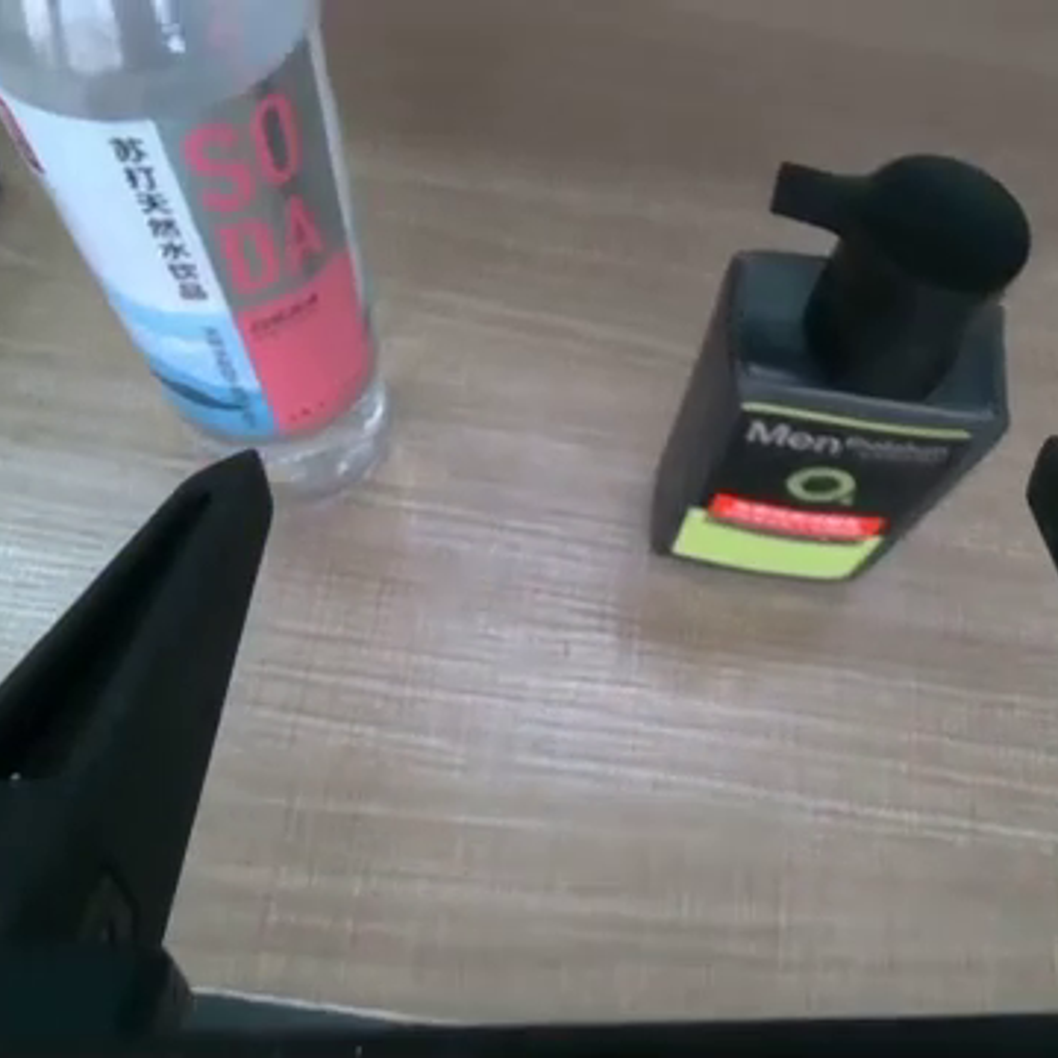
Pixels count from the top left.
Operator: Depth estimate for the bottle at (844, 412), please.
Robot: I'd say 8.0 in.
Operator: Give me the width of the bottle at (844, 412), please.
Robot: Something like 2.6 in.
